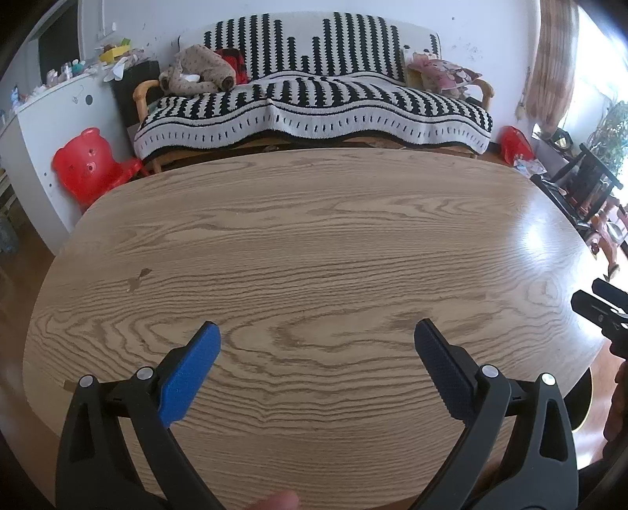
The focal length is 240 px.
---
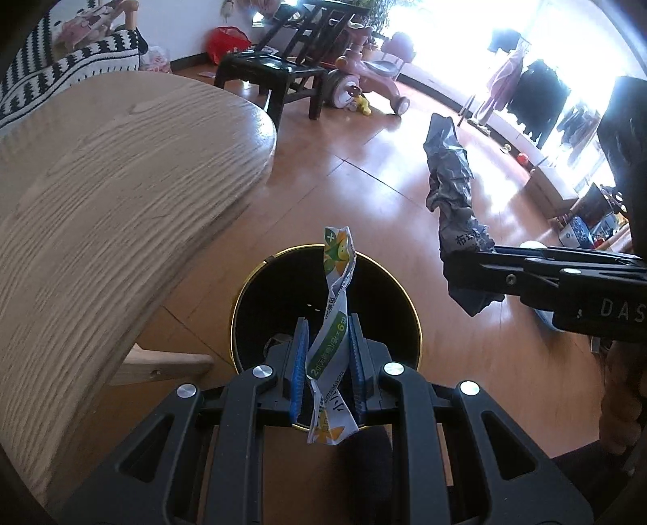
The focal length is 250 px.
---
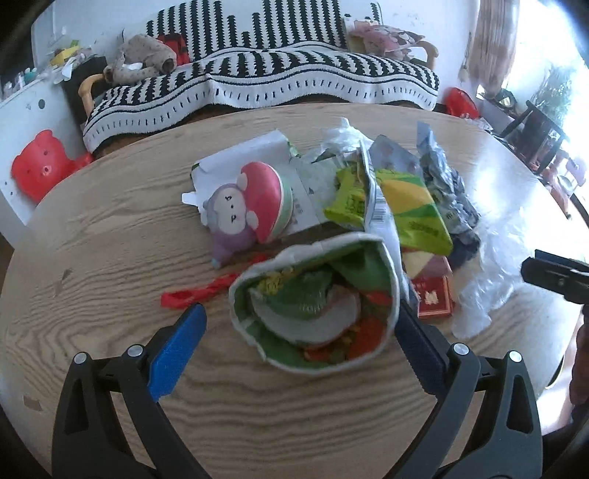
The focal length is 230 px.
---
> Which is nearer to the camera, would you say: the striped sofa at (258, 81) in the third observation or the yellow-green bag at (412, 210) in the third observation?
the yellow-green bag
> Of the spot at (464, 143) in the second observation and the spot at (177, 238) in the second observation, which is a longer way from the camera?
the spot at (464, 143) in the second observation
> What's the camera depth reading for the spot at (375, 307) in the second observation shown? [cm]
39.0 cm
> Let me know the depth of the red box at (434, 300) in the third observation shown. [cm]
11.6 cm
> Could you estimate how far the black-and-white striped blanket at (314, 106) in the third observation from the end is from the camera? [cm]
77.7 cm
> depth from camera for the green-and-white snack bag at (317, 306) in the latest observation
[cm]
10.6 cm
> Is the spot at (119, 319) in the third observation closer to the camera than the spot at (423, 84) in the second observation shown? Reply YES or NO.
YES
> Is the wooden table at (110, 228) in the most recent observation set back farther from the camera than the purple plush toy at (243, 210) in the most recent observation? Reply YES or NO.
YES
